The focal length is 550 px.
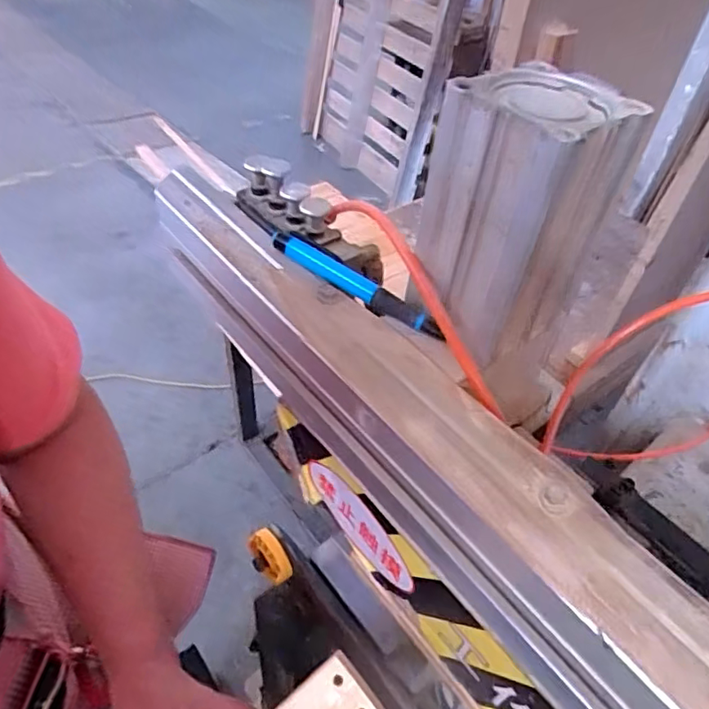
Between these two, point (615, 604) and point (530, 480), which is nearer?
point (615, 604)

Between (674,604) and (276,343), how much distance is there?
0.237 meters

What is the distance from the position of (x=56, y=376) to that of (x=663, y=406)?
0.773m

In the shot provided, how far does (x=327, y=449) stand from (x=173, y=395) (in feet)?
4.699

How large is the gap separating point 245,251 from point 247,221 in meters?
0.024

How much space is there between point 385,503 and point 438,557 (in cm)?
4.1

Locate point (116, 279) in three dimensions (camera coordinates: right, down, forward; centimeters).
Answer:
(-92.0, -28.9, 211.7)

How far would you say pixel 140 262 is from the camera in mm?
2080

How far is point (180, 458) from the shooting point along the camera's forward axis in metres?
1.536

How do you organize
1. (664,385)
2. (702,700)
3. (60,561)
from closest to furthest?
(702,700) < (60,561) < (664,385)

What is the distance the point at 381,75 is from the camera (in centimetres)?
219.2

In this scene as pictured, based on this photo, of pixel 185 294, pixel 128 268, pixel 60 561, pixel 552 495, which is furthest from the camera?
pixel 128 268

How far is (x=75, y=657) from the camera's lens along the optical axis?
462mm

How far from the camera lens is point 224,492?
1474 mm

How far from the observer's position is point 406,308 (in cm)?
30.2

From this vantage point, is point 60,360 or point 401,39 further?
point 401,39

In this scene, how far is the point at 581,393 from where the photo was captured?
1005 mm

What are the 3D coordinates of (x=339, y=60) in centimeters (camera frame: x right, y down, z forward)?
(-6.2, -120.0, 224.1)

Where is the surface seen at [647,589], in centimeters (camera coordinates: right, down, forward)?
(11.2, 9.0, 20.9)

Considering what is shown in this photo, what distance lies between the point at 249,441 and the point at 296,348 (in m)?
1.226

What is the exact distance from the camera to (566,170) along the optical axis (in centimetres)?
21.7

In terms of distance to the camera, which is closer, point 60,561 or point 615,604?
point 615,604

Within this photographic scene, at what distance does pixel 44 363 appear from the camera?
375 millimetres
